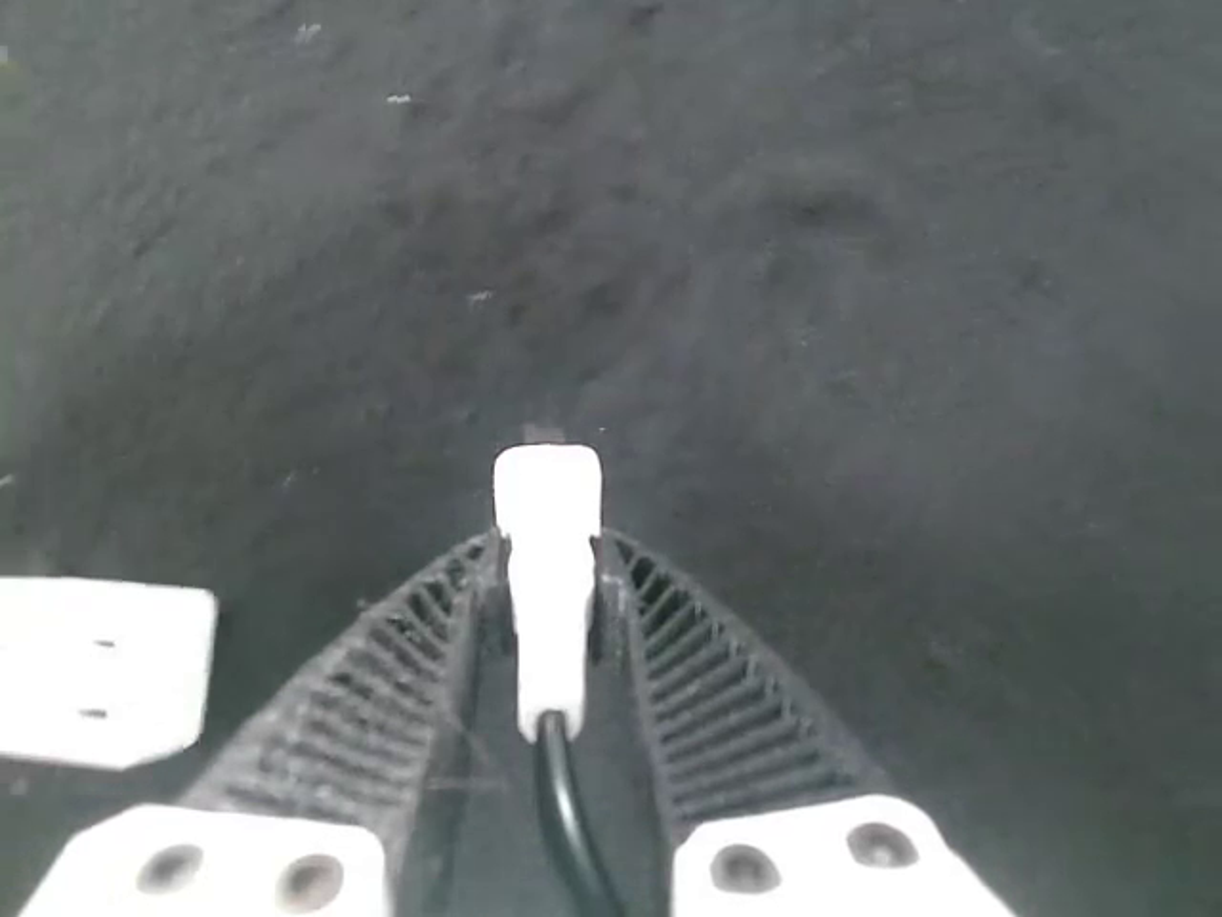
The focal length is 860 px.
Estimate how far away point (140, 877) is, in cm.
7.1
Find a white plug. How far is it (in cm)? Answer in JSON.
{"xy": [547, 516], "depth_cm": 12.5}
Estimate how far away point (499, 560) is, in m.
0.12
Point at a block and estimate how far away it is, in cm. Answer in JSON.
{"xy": [96, 669], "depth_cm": 16.9}
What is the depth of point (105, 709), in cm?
16.8
